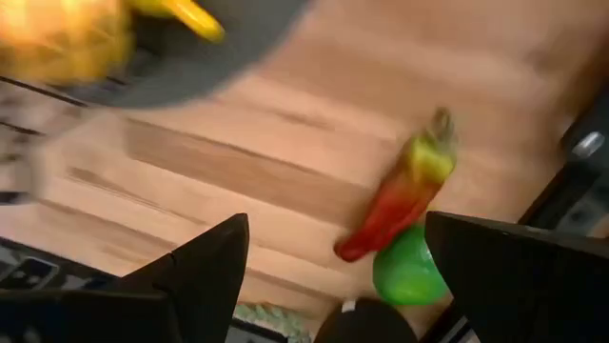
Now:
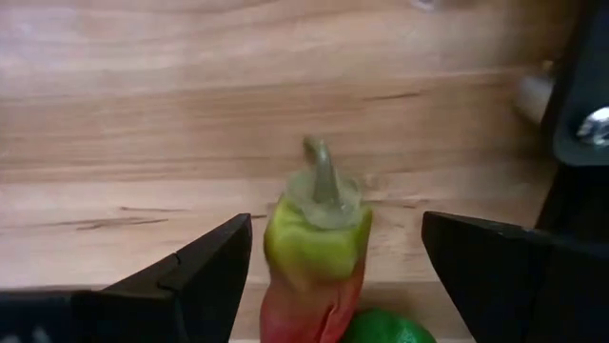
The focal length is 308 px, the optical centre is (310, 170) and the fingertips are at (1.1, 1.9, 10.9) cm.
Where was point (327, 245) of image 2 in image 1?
[439, 161]
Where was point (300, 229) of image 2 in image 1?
[428, 150]
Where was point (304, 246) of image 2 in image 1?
[428, 158]
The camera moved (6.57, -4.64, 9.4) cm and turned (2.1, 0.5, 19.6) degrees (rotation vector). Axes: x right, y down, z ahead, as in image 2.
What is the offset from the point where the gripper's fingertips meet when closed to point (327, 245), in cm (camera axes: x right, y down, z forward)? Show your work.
Match in image 1: (439, 161)
Lens distortion: small
Without the rotation = (439, 161) rotated by (-2.1, -0.5, -19.6) degrees = (427, 130)
Parallax in y = 130 − 245 = -115 px
Pixels from centre = 130 − 170 = -40 px
Depth = (focal length × move down − pixels from centre × move ahead) ÷ parallax = (308 × (-4.64) − (-40) × 9.4) ÷ (-115) = (-1429.12 − (-376)) ÷ (-115) = -1053.12 ÷ (-115) = 9.2 cm
Right of the camera = (x − centre x) × depth ÷ focal length = (327 − 310) × 9.2 ÷ 308 = 0.5 cm
Down from the camera = (y − centre y) × depth ÷ focal length = (245 − 170) × 9.2 ÷ 308 = 2.2 cm
Offset = (right, down, depth) − fingertips = (0.5, 2.2, 9.2) − (1.1, 1.9, 10.9) = (-0.6, 0.3, -1.7) cm
Would closing now pinch that exact spot? yes
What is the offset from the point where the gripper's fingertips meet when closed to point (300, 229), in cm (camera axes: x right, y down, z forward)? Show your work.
Match in image 1: (428, 150)
Lens distortion: small
Without the rotation = (428, 150) rotated by (-2.1, -0.5, -19.6) degrees = (413, 123)
Parallax in x = 413 − 300 = 113 px
Pixels from centre = 413 − 310 = 103 px
Depth = (focal length × move right − pixels from centre × move ahead) ÷ parallax = (308 × 6.57 − 103 × 9.4) ÷ 113 = (2023.56 − 968.2) ÷ 113 = 1055.36 ÷ 113 = 9.3 cm
Right of the camera = (x − centre x) × depth ÷ focal length = (300 − 310) × 9.3 ÷ 308 = -0.3 cm
Down from the camera = (y − centre y) × depth ÷ focal length = (229 − 170) × 9.3 ÷ 308 = 1.8 cm
Offset = (right, down, depth) − fingertips = (-0.3, 1.8, 9.3) − (1.1, 1.9, 10.9) = (-1.4, -0.1, -1.6) cm
Would closing now pinch that exact spot? yes
